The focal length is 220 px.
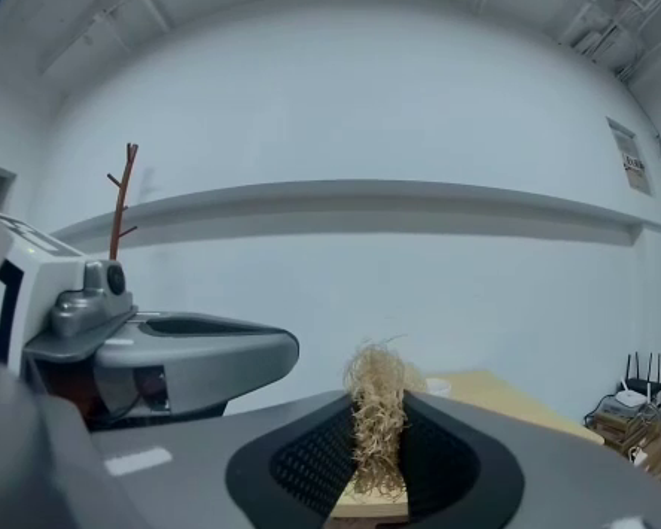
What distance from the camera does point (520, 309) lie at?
0.76 m

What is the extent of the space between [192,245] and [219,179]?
0.35 meters

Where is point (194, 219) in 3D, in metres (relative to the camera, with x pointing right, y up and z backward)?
(-0.654, 0.214, -1.034)

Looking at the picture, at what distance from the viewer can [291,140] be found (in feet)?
2.72

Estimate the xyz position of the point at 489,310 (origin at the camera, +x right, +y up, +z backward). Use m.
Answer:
(0.666, -0.194, -0.784)

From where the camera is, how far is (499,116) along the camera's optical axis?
28.54 inches

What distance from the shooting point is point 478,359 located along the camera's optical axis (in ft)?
2.52

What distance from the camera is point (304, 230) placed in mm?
943

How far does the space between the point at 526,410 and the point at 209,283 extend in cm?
124.3

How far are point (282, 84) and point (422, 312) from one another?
1.16 m

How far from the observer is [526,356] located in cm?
72.6

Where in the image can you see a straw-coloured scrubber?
[380, 410]

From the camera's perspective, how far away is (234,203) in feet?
3.29

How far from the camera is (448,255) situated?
0.84 metres

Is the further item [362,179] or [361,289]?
[361,289]

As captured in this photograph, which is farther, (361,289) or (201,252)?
(201,252)

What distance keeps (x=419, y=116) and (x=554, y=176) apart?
664 mm

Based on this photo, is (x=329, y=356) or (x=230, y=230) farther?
(x=230, y=230)
